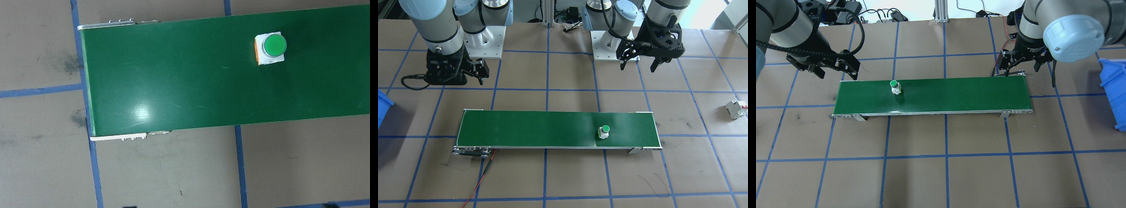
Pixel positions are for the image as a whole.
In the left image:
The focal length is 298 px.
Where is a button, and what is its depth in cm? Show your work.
Location: (269, 47)
Endpoints: (275, 33), (275, 56)
Apparent size = 56 − 33 = 23 px
True size ≈ 2.7 cm
Depth = focal length × true size / apparent size = 298 × 2.7 / 23 = 35.0 cm
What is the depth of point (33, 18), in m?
0.479
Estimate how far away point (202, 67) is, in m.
0.413
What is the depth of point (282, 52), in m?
0.370
